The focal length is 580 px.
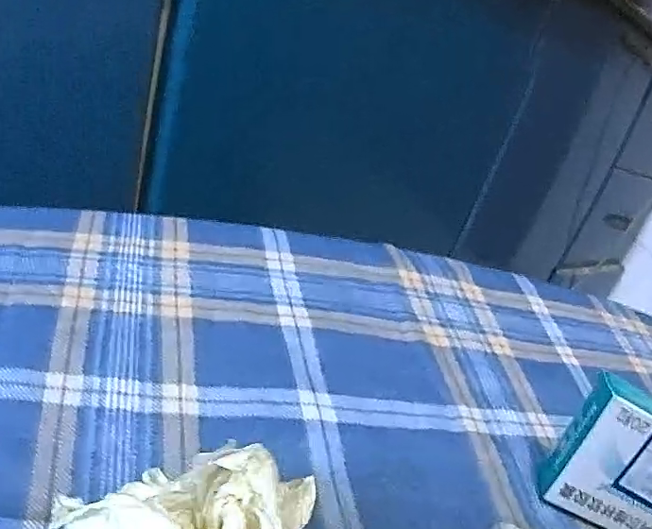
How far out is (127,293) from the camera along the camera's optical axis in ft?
0.70

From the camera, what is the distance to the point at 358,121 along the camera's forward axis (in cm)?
55.4

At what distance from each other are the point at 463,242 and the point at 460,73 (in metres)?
0.28

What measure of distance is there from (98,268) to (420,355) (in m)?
0.14

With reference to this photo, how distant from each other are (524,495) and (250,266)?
146 millimetres

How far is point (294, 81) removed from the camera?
48.2 cm

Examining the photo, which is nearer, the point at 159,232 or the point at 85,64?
the point at 159,232

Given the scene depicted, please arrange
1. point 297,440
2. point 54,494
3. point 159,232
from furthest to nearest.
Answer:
point 159,232 > point 297,440 > point 54,494

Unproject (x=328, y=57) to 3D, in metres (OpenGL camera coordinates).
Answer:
(0.010, 0.181, -0.488)

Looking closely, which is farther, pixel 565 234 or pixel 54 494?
pixel 565 234

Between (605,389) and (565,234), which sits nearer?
(605,389)

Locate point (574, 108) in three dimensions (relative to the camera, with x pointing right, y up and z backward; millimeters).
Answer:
(361, 239, -770)

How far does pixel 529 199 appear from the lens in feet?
2.78

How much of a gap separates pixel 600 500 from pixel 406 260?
6.05 inches

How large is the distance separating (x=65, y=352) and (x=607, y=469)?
7.64 inches

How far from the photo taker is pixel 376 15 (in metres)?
0.49

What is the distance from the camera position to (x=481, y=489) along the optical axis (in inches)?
7.41

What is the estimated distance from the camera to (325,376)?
8.23 inches

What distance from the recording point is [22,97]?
1.143 ft

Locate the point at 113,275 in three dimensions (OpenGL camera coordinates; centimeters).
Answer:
(-8.3, -0.3, -22.0)

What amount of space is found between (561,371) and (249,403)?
0.17 metres

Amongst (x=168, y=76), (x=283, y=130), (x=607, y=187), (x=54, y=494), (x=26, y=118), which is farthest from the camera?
(x=607, y=187)

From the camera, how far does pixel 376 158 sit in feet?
1.97
